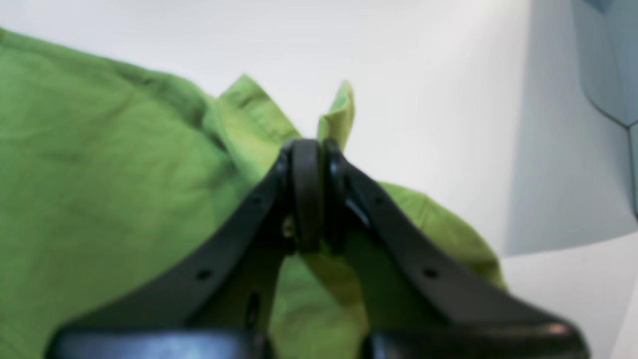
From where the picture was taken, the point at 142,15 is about 0.21 metres away.
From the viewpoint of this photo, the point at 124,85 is 0.19 metres away.
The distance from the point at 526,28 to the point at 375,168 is 0.25 metres.
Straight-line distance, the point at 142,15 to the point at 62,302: 0.20 metres.
